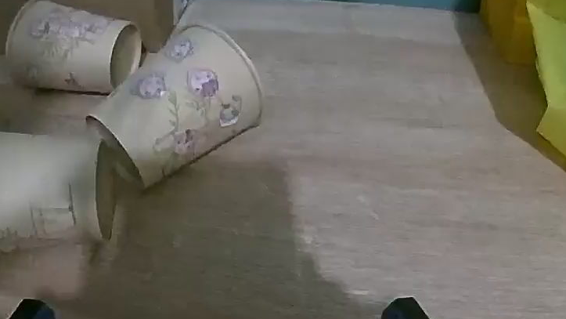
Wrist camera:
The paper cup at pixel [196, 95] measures six centimetres across.
